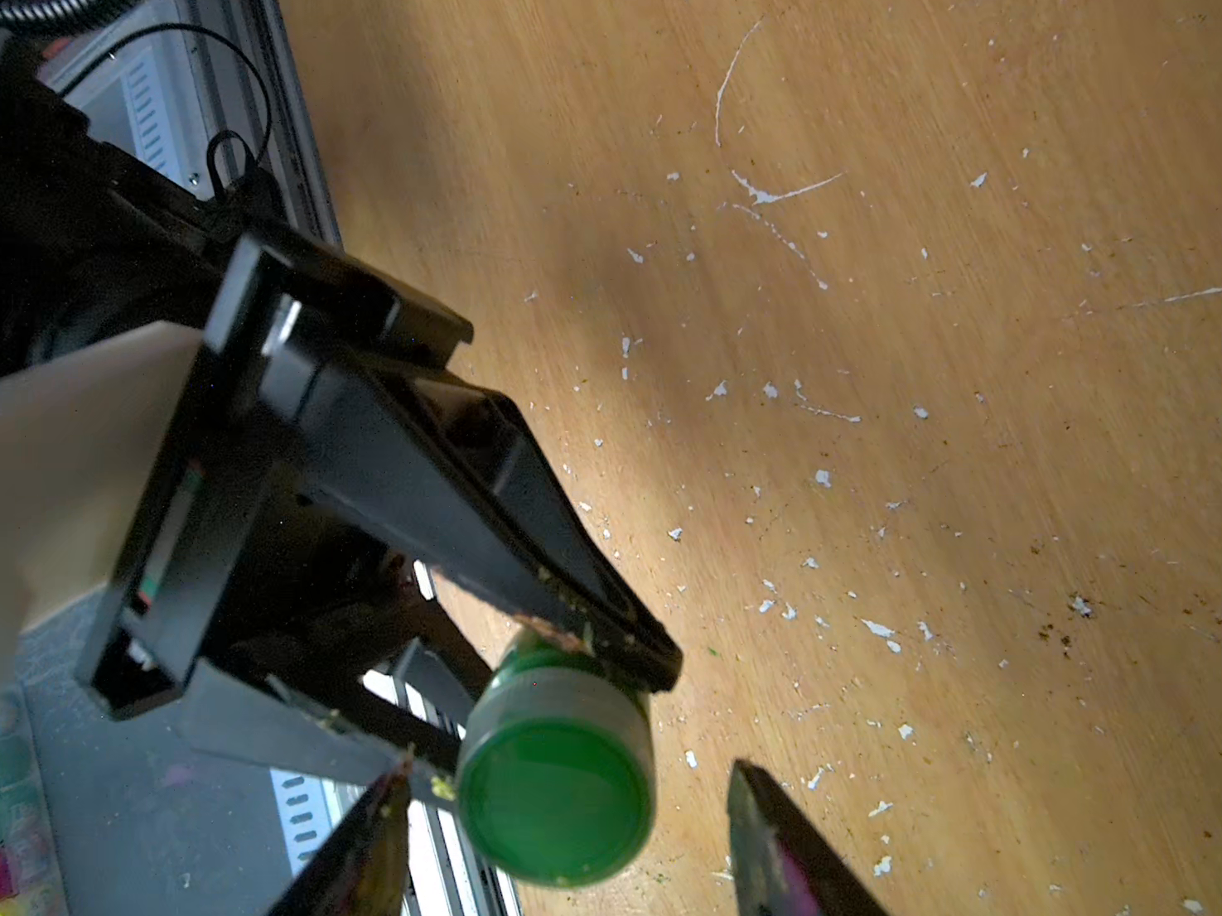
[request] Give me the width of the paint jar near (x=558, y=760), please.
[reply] ~3.2 centimetres
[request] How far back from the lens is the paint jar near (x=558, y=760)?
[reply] ~8.8 centimetres
